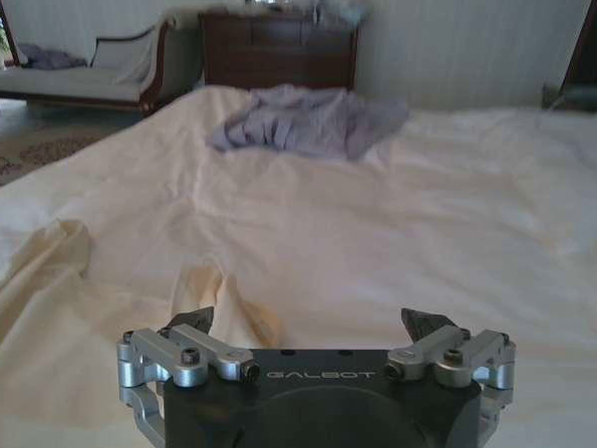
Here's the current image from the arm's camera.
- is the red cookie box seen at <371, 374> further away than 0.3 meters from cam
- not in the image
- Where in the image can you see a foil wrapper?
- can't see any foil wrapper
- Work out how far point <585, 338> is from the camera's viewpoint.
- 0.47 meters
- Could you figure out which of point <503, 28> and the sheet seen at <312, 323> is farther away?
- point <503, 28>
